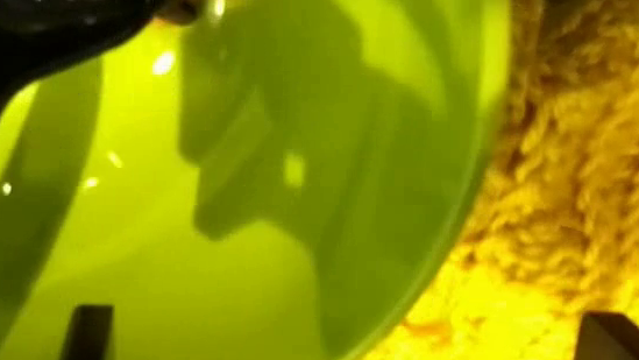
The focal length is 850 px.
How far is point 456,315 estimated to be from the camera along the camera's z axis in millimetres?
224

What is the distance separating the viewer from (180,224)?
208 mm

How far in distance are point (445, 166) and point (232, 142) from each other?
0.201ft

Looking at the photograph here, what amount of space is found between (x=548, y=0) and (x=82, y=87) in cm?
10.8

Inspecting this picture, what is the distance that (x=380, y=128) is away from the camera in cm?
17.6

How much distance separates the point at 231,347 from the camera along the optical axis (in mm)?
190

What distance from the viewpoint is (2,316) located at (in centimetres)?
20.8

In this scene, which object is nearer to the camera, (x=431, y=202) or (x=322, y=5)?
(x=431, y=202)

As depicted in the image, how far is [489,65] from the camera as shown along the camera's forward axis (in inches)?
5.69

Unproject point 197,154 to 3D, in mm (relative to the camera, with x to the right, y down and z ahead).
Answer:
(-30, -6, 207)

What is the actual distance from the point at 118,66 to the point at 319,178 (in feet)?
0.19

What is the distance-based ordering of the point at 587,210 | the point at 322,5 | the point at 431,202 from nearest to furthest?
the point at 431,202 < the point at 322,5 < the point at 587,210

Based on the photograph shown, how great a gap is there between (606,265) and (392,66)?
0.09 metres

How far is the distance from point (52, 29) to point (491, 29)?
86 mm

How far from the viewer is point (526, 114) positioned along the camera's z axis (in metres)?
0.19

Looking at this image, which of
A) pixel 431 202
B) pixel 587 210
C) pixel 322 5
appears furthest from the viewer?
pixel 587 210

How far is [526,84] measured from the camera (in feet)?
0.61

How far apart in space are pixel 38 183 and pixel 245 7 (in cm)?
7.0

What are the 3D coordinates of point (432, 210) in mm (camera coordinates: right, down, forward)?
(20, 6, 162)

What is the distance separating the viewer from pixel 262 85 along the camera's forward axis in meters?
0.20

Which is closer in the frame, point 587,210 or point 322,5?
point 322,5

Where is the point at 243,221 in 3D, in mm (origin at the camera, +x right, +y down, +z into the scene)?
(-18, 10, 200)
